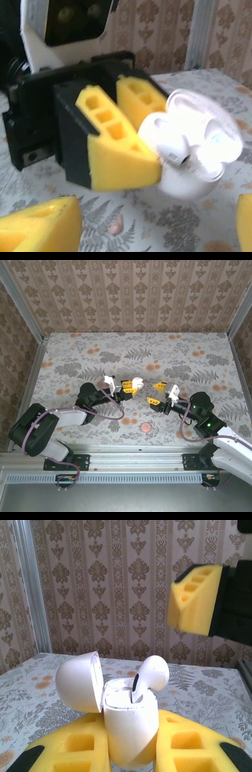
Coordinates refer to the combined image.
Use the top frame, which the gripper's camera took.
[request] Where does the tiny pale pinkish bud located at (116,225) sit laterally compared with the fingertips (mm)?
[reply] left 50
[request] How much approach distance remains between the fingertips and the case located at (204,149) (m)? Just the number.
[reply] 0.057
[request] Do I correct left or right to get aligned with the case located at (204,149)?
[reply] right
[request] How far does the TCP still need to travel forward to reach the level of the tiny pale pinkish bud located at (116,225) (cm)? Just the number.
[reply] 20.9
